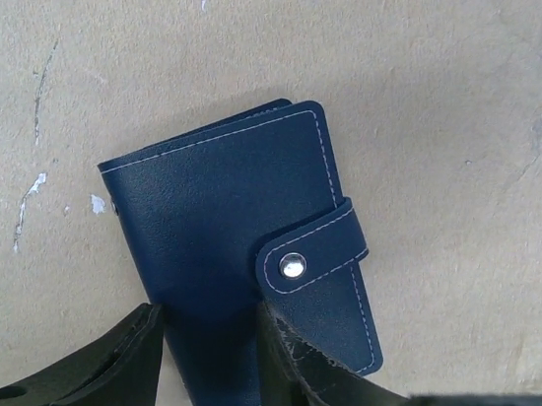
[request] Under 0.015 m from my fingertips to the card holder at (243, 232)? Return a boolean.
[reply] False
